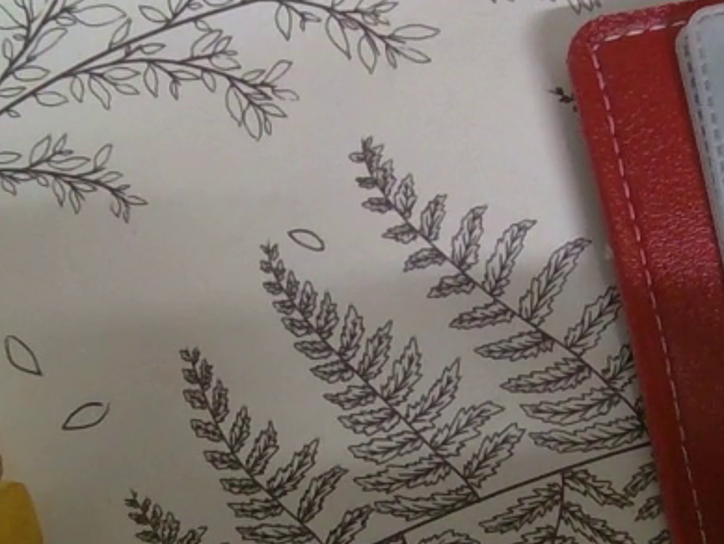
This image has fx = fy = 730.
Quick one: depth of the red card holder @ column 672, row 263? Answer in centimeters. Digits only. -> 9.3
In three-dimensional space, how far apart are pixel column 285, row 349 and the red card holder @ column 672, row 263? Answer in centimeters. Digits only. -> 5.3
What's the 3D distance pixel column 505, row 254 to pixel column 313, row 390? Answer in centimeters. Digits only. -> 3.2
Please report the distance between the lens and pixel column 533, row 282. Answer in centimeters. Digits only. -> 10.0
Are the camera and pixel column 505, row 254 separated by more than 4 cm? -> Yes
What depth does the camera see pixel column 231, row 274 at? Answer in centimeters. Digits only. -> 10.1
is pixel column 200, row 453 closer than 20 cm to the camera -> Yes
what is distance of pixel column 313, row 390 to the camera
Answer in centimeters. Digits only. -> 10.0
